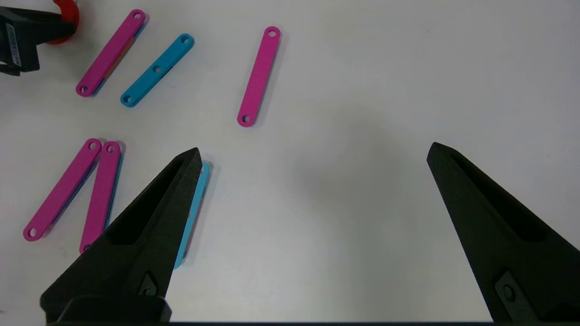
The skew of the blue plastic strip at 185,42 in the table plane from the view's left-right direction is 51°.
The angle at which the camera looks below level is 78°.
